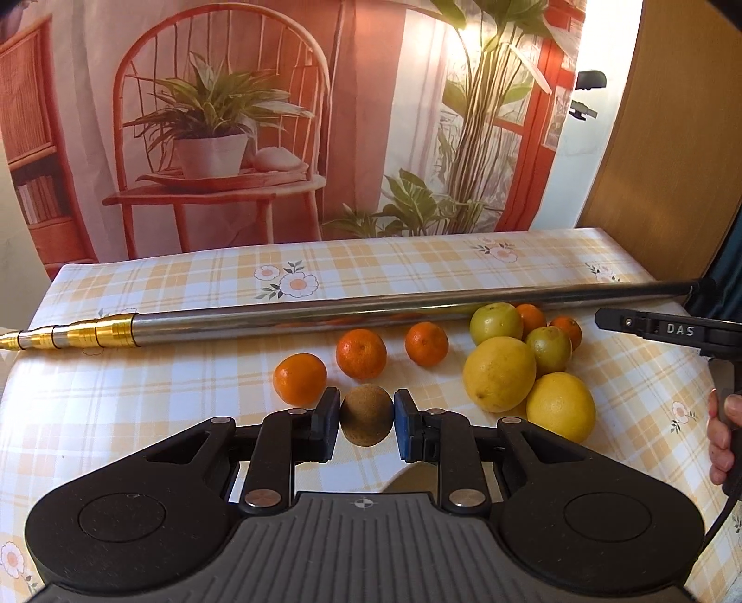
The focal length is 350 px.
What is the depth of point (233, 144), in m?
0.54
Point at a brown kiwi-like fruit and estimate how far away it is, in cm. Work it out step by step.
Location: (367, 411)
Edge pixels: (366, 384), (366, 446)
Span in the image = 446 - 384 = 62 px
Actual span: about 2.6 cm
Distance = focal length * actual span / span in the image = 350 * 2.6 / 62 = 14.7 cm
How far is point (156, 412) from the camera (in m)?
0.22
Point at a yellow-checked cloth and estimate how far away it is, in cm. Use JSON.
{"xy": [75, 411], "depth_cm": 20.3}
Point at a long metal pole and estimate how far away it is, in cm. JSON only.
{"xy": [380, 311], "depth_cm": 29.1}
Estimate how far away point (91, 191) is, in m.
0.51
